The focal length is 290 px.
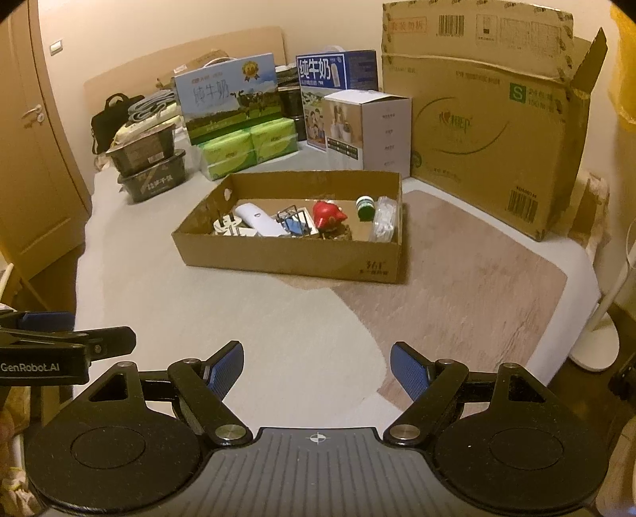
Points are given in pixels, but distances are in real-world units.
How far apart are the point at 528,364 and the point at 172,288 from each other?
19.66 inches

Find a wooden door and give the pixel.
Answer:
(36, 159)

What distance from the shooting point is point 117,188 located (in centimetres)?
82.7

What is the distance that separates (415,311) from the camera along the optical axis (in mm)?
349

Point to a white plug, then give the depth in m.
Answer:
[227, 227], 0.490 m

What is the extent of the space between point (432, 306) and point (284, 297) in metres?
0.19

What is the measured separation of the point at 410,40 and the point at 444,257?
0.42 metres

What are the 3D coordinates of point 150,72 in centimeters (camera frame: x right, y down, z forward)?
(-98.0, -118.2, 122.8)

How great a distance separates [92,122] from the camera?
3.756 feet

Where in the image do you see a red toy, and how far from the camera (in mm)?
(328, 215), 452 mm

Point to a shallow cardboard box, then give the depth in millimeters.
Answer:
(286,259), 396 millimeters

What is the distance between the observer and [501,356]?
28.0cm

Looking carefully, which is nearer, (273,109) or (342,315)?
(342,315)

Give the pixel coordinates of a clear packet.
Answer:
(386, 219)

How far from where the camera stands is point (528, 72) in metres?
0.27

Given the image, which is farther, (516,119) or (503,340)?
(516,119)

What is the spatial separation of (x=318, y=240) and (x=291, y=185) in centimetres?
23.7

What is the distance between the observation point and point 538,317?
307 millimetres

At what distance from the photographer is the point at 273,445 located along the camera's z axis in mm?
54

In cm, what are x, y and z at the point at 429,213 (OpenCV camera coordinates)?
(20.2, -11.2, 50.0)

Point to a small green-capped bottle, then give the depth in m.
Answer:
[365,207], 0.479 m

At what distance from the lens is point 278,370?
309mm

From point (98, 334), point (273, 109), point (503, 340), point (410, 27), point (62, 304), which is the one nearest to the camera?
point (98, 334)
